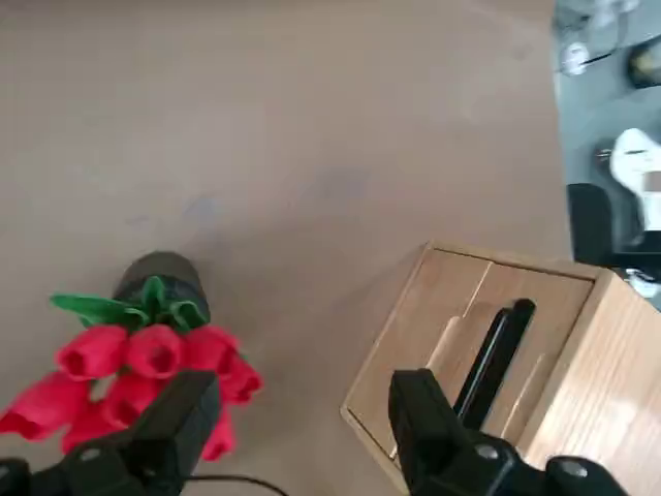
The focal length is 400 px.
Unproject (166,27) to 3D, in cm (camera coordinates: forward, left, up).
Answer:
(51.6, 21.7, 29.3)

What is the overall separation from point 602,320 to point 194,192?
0.515m

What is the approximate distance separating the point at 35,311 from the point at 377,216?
49.7 cm

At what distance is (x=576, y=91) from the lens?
1851 millimetres

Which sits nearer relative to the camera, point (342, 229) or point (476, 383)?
point (476, 383)

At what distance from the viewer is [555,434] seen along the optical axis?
403mm

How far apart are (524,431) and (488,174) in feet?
1.559

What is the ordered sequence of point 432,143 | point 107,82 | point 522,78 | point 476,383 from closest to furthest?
1. point 476,383
2. point 107,82
3. point 432,143
4. point 522,78

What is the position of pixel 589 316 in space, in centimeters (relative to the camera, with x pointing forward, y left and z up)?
(40.6, -26.2, -6.6)

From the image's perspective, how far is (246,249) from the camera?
0.590m

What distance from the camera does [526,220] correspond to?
788mm

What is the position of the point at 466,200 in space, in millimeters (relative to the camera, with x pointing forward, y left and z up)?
(728, -242, 94)

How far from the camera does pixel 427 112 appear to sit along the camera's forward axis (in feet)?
2.208

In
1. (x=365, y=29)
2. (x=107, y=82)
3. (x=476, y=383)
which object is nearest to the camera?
(x=476, y=383)

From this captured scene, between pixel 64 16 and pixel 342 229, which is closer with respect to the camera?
pixel 64 16

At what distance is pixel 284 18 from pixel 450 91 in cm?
30.2

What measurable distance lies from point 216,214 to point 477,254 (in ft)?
1.257

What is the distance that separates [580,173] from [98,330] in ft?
7.098

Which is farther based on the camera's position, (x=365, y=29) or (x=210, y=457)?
(x=365, y=29)

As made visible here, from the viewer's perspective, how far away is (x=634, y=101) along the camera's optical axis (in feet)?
6.478

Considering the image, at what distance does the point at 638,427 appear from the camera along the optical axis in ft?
1.500

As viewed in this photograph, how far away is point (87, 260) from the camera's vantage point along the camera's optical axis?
515 millimetres

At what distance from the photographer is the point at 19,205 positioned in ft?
1.577
